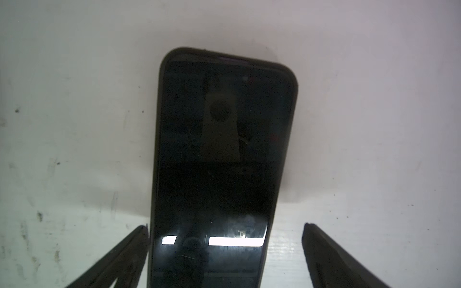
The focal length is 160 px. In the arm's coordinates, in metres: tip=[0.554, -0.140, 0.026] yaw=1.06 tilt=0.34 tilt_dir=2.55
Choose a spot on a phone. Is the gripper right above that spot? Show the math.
Phone: at (229, 186)
Going straight down, the gripper lands at: (225, 227)
Offset right in the picture ≈ 0.003 m
Offset up in the picture ≈ 0.026 m
Picture right, in the arm's axes = (cos(yaw), sin(yaw)) = (cos(1.06), sin(1.06)) = (0.489, 0.872)
Picture up, in the arm's axes = (-sin(yaw), cos(yaw)) = (-0.872, 0.489)
Move = offset right * picture right + offset up * picture up = 0.003 * (0.489, 0.872) + 0.026 * (-0.872, 0.489) = (-0.021, 0.015) m
Goal = tip + move = (0.554, -0.140) + (-0.021, 0.015) = (0.533, -0.125) m
Distance to move = sqrt((-0.021)^2 + 0.015^2) = 0.026 m
Lined up (within 0.02 m)? 0.026 >= 0.02, so no
